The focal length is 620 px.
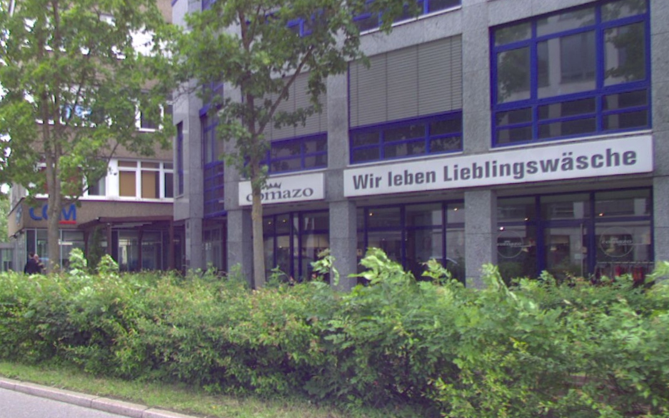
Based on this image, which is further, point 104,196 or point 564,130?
point 104,196

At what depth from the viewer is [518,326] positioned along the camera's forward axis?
5.34 meters

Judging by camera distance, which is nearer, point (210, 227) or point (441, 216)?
point (441, 216)

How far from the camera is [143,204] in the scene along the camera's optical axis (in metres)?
28.9

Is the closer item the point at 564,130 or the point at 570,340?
the point at 570,340

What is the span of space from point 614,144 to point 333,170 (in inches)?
262

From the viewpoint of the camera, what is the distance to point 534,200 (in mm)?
17724

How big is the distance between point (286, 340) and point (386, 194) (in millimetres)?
10359

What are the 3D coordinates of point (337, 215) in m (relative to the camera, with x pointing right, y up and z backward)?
(0.04, -0.18, -17.31)

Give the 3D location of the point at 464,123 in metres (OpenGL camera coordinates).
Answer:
(2.98, 1.94, -15.62)

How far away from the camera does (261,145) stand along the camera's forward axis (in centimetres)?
1322

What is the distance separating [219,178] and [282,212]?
259cm

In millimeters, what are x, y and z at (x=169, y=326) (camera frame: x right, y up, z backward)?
(-1963, -1362, -7184)

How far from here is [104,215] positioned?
91.3 feet

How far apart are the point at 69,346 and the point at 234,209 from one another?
11.4 meters

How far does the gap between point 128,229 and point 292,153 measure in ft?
43.2

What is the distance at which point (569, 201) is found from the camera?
17.5m

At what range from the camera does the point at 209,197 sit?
74.1 feet

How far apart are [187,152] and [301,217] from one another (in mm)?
5146

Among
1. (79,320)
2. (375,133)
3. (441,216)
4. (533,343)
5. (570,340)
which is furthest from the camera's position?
(441,216)

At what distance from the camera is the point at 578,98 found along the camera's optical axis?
14526 mm

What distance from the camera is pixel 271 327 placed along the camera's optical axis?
20.5ft

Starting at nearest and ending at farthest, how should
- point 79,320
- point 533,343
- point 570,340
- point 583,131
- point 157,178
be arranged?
point 570,340
point 533,343
point 79,320
point 583,131
point 157,178
